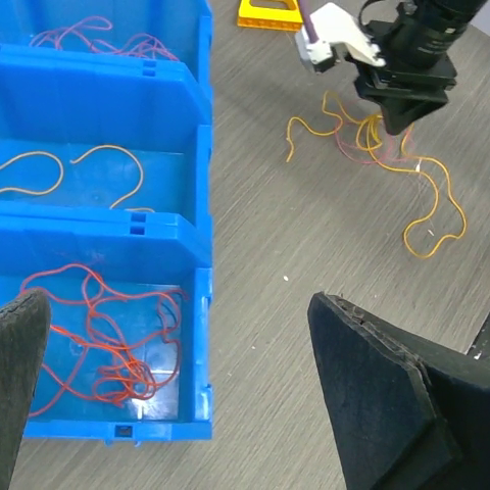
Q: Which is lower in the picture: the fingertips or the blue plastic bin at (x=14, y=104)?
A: The fingertips are lower in the picture.
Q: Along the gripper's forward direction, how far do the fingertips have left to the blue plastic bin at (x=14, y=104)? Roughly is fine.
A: 29 cm more.
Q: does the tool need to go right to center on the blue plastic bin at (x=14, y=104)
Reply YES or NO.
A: NO.
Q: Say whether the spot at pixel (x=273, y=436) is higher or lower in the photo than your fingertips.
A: The spot at pixel (x=273, y=436) is lower in the photo.
